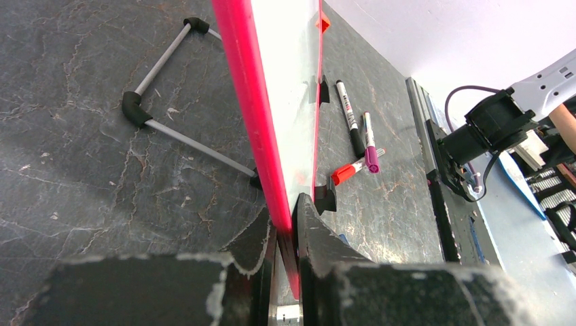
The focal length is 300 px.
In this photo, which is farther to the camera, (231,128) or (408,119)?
(408,119)

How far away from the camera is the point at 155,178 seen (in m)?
0.180

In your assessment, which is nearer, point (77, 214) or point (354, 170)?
point (77, 214)

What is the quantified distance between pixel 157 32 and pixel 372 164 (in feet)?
0.808

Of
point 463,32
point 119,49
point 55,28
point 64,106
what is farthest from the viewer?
point 463,32

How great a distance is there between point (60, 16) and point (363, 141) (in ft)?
1.051

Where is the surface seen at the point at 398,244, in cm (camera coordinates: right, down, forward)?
(11.0, 8.3, 30.7)

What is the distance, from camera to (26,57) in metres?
0.170

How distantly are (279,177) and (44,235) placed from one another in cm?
12.1

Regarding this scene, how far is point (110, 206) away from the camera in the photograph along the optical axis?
0.155m

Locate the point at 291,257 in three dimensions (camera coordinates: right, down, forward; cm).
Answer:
(-0.1, 3.5, 11.2)

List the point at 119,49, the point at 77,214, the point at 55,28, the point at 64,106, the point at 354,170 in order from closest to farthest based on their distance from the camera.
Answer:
the point at 77,214
the point at 64,106
the point at 55,28
the point at 119,49
the point at 354,170

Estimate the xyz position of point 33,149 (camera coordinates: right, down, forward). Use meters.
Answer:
(-0.131, -0.008, 0.147)

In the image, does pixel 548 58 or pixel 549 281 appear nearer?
pixel 549 281

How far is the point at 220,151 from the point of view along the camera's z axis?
0.224m

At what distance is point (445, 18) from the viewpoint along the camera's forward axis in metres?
0.688

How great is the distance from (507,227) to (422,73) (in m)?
0.431

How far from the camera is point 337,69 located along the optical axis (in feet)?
1.572

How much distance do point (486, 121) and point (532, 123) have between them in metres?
0.061

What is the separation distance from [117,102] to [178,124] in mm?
40

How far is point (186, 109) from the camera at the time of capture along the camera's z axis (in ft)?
0.740

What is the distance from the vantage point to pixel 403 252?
30.5 centimetres

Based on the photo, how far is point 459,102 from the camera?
2.691 ft
